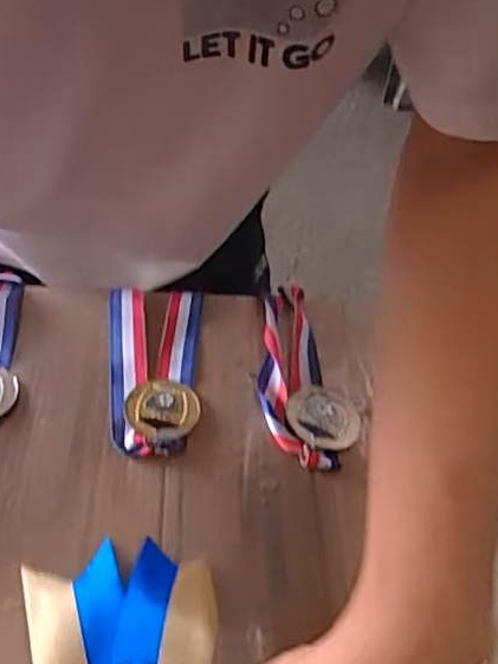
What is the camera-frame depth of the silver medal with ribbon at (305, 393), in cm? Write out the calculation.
Edges: (263, 299), (339, 467)
Physical span across the view ≈ 12.8 cm
Span in pixels = √((339 - 263)² + (467 - 299)²) = 184 px
Focal length ≈ 690 px
Depth = focal length × physical span / span in pixels = 690 × 12.8 / 184 = 48.0 cm
